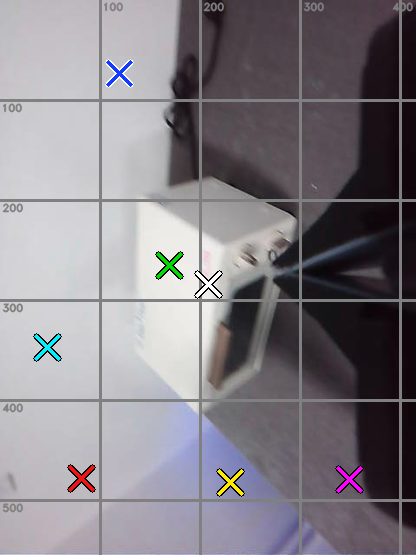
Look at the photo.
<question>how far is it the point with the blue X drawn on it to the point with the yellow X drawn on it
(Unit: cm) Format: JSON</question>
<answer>{"estimate_cm": 151.4}</answer>
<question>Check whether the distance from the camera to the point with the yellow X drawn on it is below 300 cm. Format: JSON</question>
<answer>{"estimate": true}</answer>
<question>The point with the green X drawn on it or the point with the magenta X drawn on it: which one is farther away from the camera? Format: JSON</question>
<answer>{"estimate": "point with the magenta X drawn on it"}</answer>
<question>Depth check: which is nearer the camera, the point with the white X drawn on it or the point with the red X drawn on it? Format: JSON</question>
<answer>{"estimate": "point with the white X drawn on it"}</answer>
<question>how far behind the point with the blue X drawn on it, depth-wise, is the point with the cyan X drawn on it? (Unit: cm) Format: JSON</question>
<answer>{"estimate_cm": 16.3}</answer>
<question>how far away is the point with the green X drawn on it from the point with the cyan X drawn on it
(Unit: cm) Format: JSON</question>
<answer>{"estimate_cm": 41.4}</answer>
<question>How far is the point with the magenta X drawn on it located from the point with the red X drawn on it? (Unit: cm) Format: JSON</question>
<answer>{"estimate_cm": 83.4}</answer>
